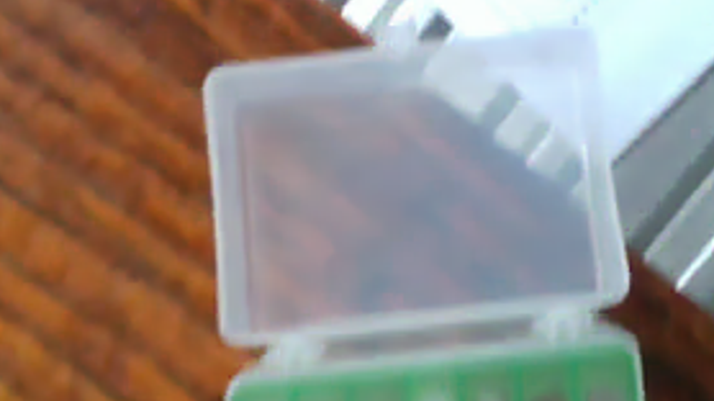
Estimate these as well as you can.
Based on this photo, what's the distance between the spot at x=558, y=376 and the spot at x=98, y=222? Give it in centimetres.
22.8 cm.
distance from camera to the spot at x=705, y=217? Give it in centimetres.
46.6 cm.
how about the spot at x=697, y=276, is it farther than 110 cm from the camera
No.
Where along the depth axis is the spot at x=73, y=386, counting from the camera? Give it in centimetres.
49.1 cm.
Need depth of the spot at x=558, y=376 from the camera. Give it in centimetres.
34.0 cm.
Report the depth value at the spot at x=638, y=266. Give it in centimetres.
46.8 cm.
